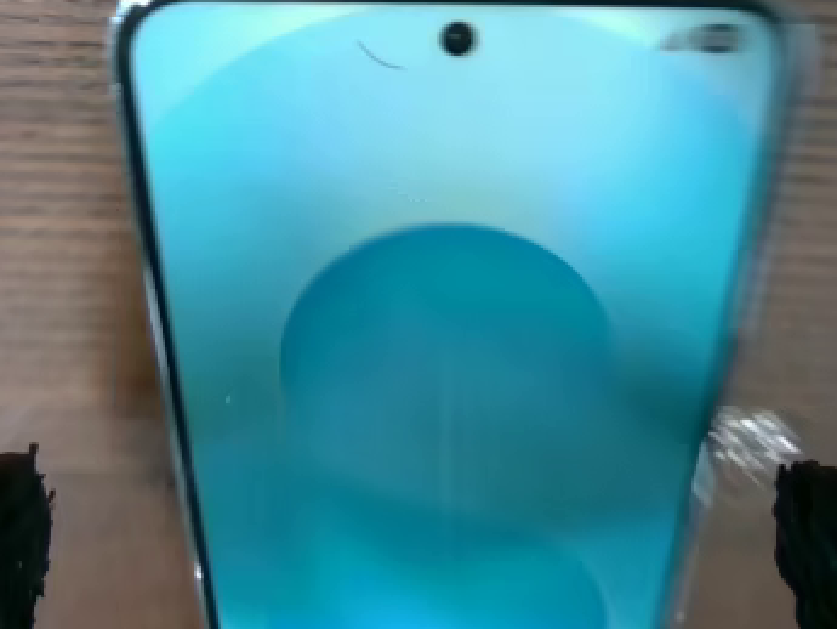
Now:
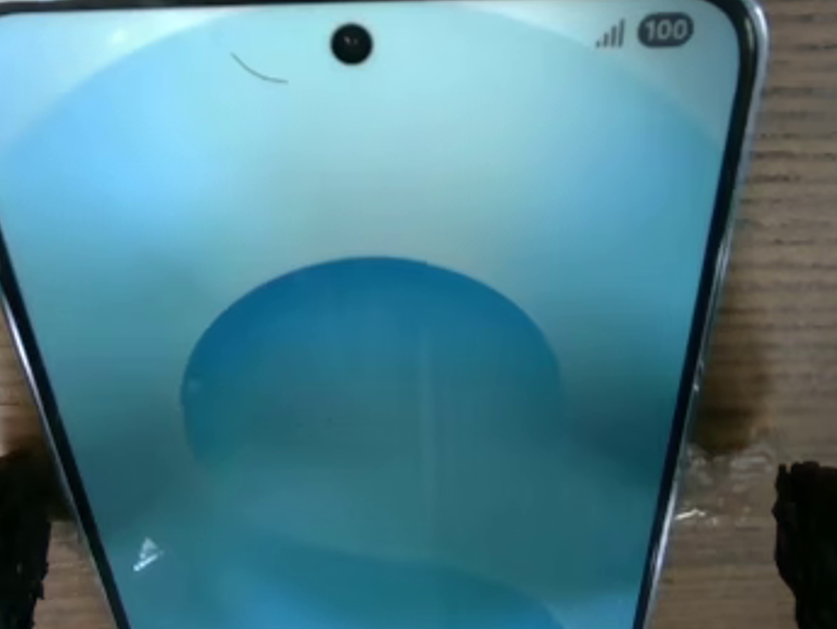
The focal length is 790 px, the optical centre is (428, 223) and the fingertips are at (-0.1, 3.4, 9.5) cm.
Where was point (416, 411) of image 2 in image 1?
[482, 367]
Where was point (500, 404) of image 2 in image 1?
[557, 363]
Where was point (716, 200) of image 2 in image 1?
[758, 190]
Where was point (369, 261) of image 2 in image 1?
[455, 227]
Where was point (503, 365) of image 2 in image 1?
[561, 327]
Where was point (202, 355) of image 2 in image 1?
[303, 308]
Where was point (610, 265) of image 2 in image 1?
[662, 244]
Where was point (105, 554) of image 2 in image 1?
[196, 488]
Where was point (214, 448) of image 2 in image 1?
[303, 393]
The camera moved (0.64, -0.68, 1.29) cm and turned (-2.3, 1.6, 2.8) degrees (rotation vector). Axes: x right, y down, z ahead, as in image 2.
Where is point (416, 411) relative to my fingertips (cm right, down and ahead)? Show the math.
In image 1: (482, 367)
Lens distortion: small
Corrected for the turn = (482, 367) rotated by (2.3, -1.6, -2.8) degrees = (466, 332)
Disparity in y = 332 - 411 = -79 px
Pixels from centre = 332 - 223 = 109 px
Depth = (focal length · move down - pixels from centre · move ahead) / disparity = (790 · (-0.68) - 109 · 1.29) / (-79) = (-537.2 - 140.61) / (-79) = -677.81 / (-79) = 8.6 cm
Right of the camera = (x - centre x) · depth / focal length = (416 - 428) · 8.6 / 790 = -0.1 cm
Down from the camera = (y - centre y) · depth / focal length = (411 - 223) · 8.6 / 790 = 2.0 cm
Offset = (right, down, depth) - fingertips = (-0.1, 2.0, 8.6) - (-0.1, 3.4, 9.5) = (0.0, -1.4, -0.9) cm
Is that point where the fingertips would close? maybe
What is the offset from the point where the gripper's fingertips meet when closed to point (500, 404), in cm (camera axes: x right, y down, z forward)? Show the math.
In image 1: (557, 363)
Lens distortion: small
Corrected for the turn = (557, 363) rotated by (2.3, -1.6, -2.8) degrees = (540, 324)
Disparity in y = 324 - 404 = -80 px
Pixels from centre = 324 - 223 = 101 px
Depth = (focal length · move down - pixels from centre · move ahead) / disparity = (790 · (-0.68) - 101 · 1.29) / (-80) = (-537.2 - 130.29) / (-80) = -667.49 / (-80) = 8.3 cm
Right of the camera = (x - centre x) · depth / focal length = (500 - 428) · 8.3 / 790 = 0.8 cm
Down from the camera = (y - centre y) · depth / focal length = (404 - 223) · 8.3 / 790 = 1.9 cm
Offset = (right, down, depth) - fingertips = (0.8, 1.9, 8.3) - (-0.1, 3.4, 9.5) = (0.9, -1.5, -1.2) cm
Is that point where the fingertips would close? no
